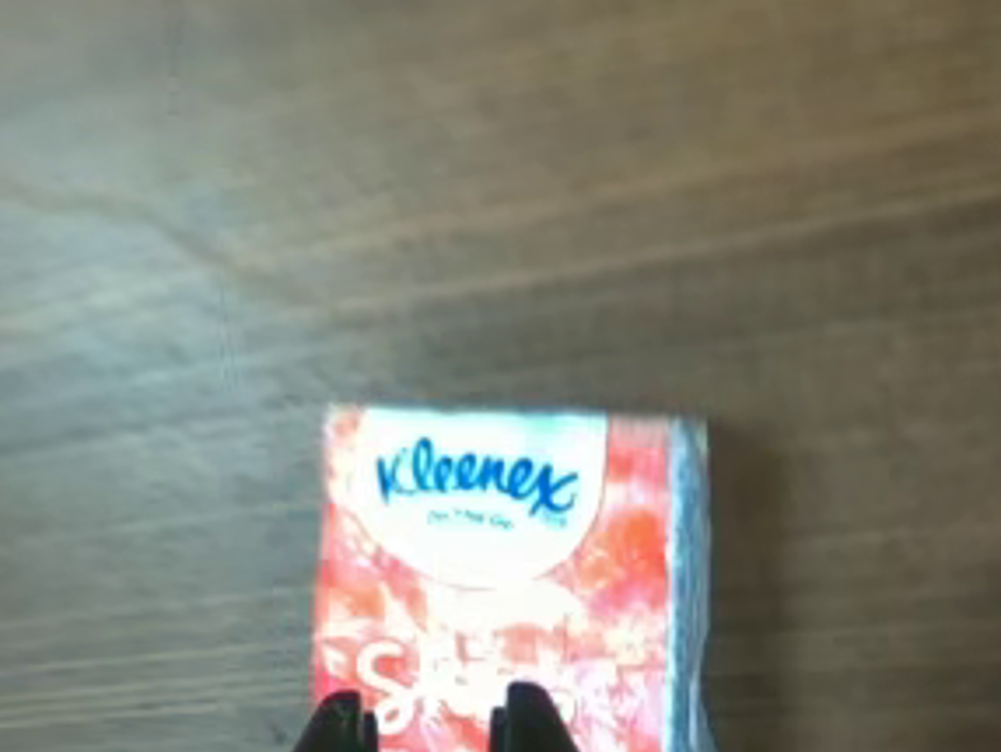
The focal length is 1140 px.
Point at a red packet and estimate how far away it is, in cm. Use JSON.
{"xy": [516, 519], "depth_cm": 15.3}
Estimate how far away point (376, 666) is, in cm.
15.8
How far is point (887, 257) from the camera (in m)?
0.17
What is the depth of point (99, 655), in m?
0.21
